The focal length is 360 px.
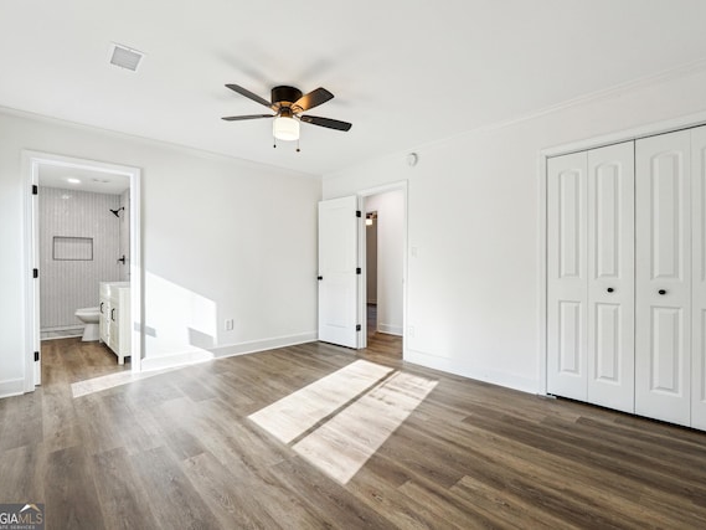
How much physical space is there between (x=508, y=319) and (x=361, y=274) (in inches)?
84.0

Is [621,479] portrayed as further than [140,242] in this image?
No

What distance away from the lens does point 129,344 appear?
171 inches

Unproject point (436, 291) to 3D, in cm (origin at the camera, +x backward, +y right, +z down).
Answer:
(-407, 94, 29)

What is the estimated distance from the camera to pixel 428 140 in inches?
159

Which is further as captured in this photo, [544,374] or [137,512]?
[544,374]

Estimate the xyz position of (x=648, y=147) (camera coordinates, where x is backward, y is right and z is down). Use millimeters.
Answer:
(-2675, 2215, -883)

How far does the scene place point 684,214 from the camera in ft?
8.29

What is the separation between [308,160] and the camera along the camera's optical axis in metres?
4.86

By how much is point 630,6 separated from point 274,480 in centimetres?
321

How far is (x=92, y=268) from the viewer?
6.46m

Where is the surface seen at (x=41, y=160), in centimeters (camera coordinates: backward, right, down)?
(-351, -293, -98)

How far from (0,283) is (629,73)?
17.7 feet

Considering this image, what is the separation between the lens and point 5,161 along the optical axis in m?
3.33

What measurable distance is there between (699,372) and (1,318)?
5581 millimetres

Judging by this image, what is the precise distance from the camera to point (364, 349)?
5033 millimetres

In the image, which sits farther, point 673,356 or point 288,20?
point 673,356

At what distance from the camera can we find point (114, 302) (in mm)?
4683

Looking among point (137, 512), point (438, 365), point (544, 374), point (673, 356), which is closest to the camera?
point (137, 512)

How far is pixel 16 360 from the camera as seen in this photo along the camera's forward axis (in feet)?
11.0

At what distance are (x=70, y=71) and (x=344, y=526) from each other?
3.39 m

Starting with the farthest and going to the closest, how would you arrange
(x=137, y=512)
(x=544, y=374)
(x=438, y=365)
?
1. (x=438, y=365)
2. (x=544, y=374)
3. (x=137, y=512)

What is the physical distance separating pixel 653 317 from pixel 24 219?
17.5 feet
